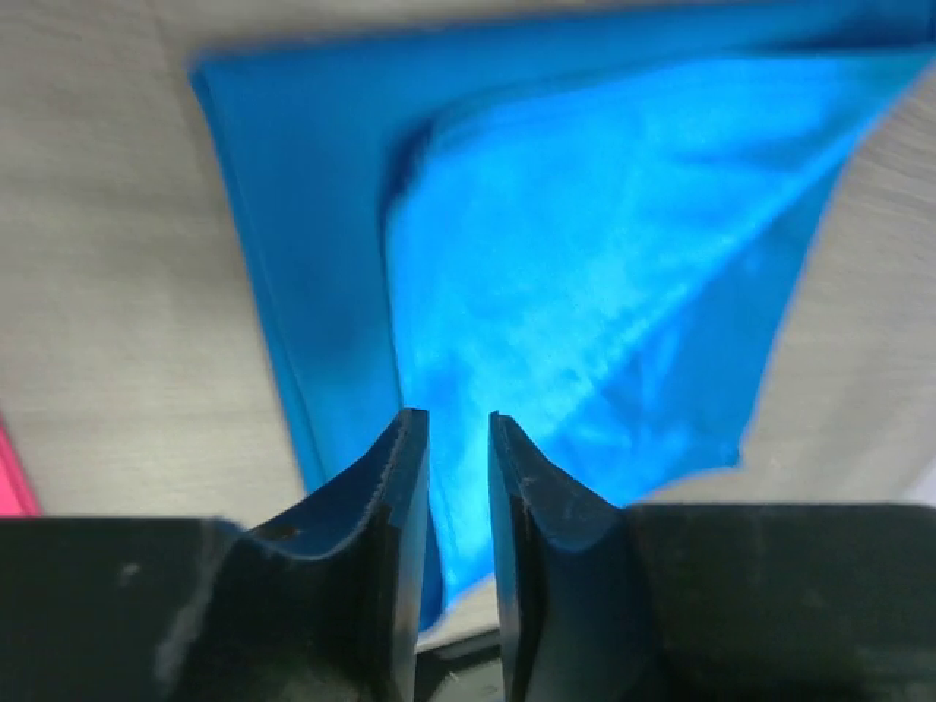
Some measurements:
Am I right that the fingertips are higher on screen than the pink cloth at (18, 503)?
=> yes
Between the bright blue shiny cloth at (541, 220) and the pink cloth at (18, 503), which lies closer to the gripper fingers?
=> the bright blue shiny cloth
